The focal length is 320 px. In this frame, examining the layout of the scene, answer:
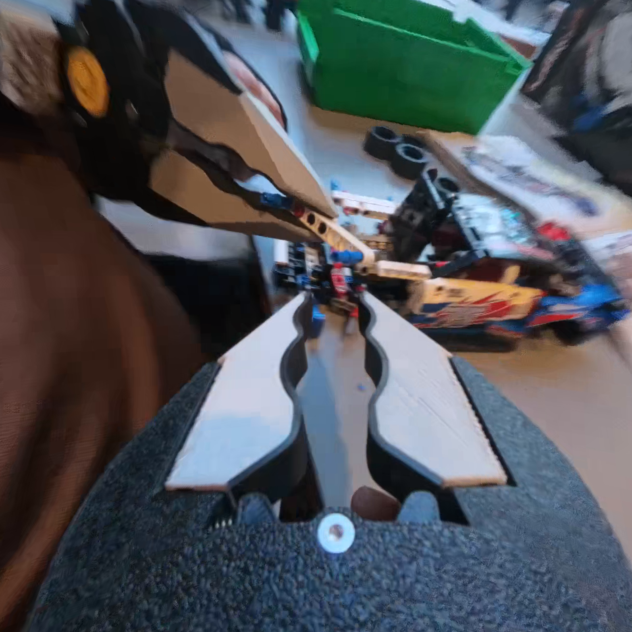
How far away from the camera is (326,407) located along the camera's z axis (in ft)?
0.66

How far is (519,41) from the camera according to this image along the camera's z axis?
0.72m

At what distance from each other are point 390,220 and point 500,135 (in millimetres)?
459

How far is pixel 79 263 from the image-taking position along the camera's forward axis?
173mm

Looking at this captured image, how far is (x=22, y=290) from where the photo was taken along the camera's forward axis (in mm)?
147

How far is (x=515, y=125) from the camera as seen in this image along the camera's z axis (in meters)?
0.59

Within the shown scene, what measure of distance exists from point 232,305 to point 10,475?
21.2 centimetres

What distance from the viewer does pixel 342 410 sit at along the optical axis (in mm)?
203

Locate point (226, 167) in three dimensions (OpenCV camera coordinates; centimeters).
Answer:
(-4.8, -8.1, 18.3)

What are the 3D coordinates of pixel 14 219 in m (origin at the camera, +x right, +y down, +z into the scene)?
(-0.129, -0.041, 0.151)

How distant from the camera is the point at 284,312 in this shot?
4.69 inches

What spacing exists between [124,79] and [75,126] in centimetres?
4.3

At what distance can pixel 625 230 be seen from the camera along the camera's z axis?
369mm

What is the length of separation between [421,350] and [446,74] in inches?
19.11

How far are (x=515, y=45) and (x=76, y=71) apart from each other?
941 millimetres

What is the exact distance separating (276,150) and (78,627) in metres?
0.15

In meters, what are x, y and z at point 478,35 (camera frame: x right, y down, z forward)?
(0.266, -0.451, 0.517)

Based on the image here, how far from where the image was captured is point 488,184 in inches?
14.82
